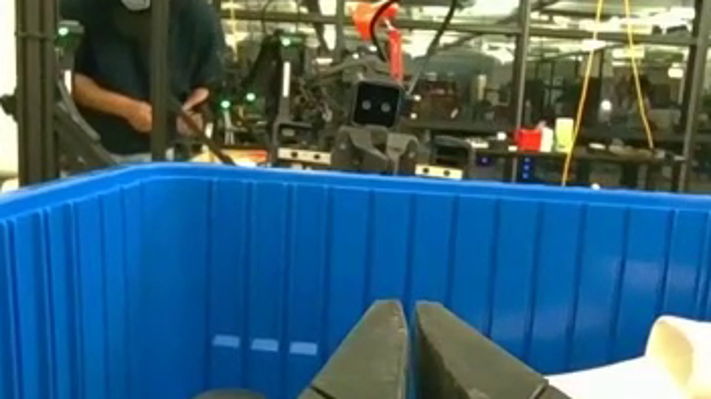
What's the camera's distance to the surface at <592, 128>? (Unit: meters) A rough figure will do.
That's 5.25 m.
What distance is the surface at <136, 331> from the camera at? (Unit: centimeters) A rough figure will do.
The surface at <136, 331> sits about 48 cm away.
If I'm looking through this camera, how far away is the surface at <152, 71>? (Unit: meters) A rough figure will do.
1.89 m, roughly.
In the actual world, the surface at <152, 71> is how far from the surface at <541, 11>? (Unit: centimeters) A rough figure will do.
Best guess: 409 cm.
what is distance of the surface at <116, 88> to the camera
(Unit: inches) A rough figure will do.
The surface at <116, 88> sits about 79 in away.
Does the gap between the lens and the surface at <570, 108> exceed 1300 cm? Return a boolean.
false
